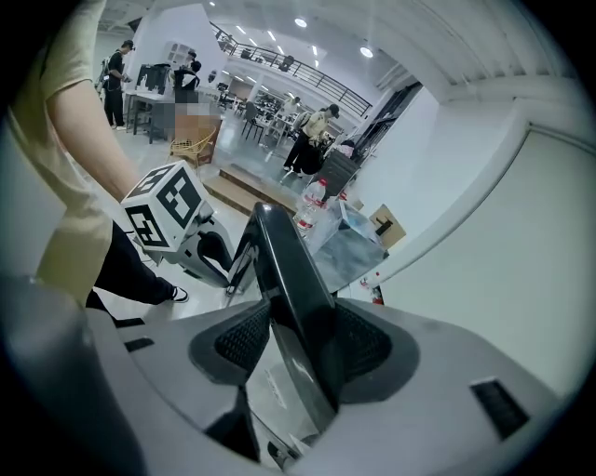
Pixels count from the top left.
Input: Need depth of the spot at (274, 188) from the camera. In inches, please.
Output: Around 82.9 in
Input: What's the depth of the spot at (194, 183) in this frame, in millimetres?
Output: Around 144 mm
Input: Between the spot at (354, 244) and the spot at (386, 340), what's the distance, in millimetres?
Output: Around 1051 mm
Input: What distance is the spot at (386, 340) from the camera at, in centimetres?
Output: Around 5.6 cm
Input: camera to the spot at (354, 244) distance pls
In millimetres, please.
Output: Around 1040 mm
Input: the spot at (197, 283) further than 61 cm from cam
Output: Yes
